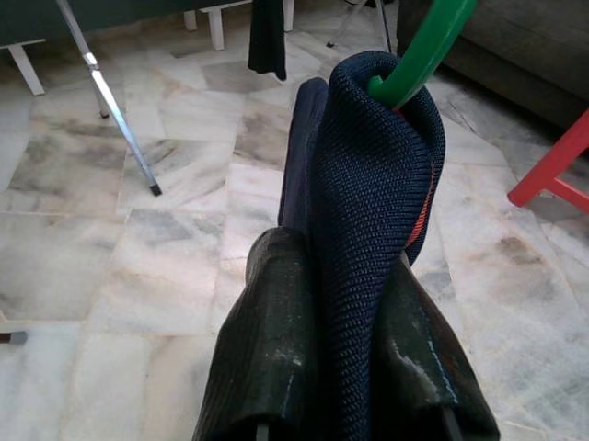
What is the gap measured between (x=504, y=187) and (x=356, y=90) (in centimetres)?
128.5

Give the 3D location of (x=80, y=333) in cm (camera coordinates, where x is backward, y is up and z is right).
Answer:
(-77.9, -24.1, -46.1)

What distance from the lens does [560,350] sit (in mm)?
857

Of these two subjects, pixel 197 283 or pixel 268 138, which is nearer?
pixel 197 283

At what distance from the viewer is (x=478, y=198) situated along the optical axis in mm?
1128

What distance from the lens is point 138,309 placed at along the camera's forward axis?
0.821m

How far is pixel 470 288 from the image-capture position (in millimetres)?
932

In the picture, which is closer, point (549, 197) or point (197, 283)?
point (197, 283)

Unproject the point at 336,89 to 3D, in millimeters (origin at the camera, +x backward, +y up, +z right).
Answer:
(-68, 24, 7)

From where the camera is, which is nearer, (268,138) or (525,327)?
(525,327)

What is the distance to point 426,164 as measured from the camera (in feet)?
0.212

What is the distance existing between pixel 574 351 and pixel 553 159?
0.499 m

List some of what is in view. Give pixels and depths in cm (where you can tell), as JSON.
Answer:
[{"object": "green hanger", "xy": [424, 45]}, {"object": "navy garment", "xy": [368, 202], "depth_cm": 6.3}]

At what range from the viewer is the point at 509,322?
34.93 inches

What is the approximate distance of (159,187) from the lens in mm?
1046

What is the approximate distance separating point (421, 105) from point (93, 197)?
1098 millimetres

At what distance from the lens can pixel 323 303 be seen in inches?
2.44

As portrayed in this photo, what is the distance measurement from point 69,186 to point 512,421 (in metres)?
1.215
